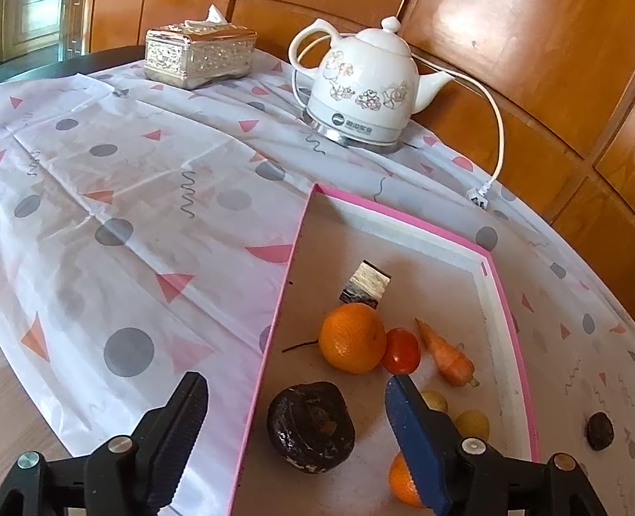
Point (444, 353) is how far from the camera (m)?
0.210 m
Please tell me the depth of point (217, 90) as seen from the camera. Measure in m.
0.462 m
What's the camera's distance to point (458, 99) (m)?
0.467 m
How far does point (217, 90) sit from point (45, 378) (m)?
0.461 m
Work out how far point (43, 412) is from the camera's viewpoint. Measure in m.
0.137 m
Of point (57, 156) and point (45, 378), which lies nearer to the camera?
point (45, 378)
